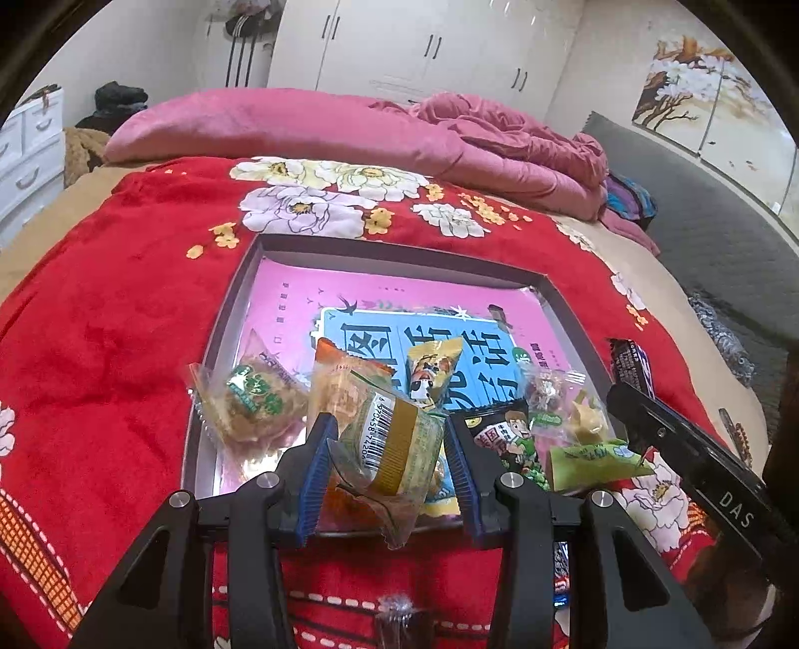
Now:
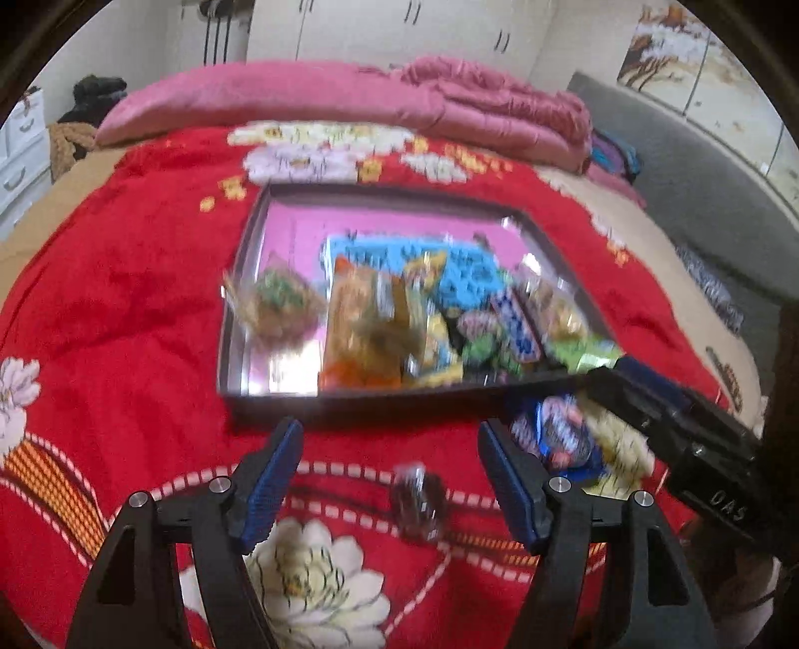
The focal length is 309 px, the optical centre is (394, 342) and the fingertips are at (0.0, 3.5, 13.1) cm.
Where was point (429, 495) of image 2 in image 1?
[414, 633]
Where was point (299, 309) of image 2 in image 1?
[277, 413]
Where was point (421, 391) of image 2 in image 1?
[418, 521]
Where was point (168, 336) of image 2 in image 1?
[139, 415]
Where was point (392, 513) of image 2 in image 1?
[374, 641]
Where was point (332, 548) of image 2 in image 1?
out of view
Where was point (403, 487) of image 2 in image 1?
[386, 624]
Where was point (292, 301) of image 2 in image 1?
[269, 404]
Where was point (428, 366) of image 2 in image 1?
[430, 492]
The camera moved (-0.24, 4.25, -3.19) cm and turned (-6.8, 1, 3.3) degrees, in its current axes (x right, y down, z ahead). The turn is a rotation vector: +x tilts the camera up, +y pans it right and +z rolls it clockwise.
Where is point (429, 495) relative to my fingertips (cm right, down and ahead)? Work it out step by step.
Same point in image 1: (414, 633)
Lens distortion: too large to triangulate
Depth ≈ 14.1 cm
Right of the camera ≈ 1.8 cm
Down from the camera ≈ 7.7 cm
From the fingertips = (right, down, depth) - fingertips = (1.8, 7.7, 14.1) - (0.0, 3.5, 13.1) = (1.8, 4.2, 1.0) cm
Is that point where the fingertips would close? no
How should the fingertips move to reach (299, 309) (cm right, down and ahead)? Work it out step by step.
Same point in image 1: (277, 413)
Lens distortion: too large to triangulate
Depth ≈ 18.2 cm
Right of the camera ≈ -5.8 cm
Down from the camera ≈ -2.0 cm
From the fingertips = (right, down, depth) - fingertips = (-5.8, -2.0, 18.2) - (0.0, 3.5, 13.1) = (-5.8, -5.5, 5.1) cm
Is that point where the fingertips would close? no
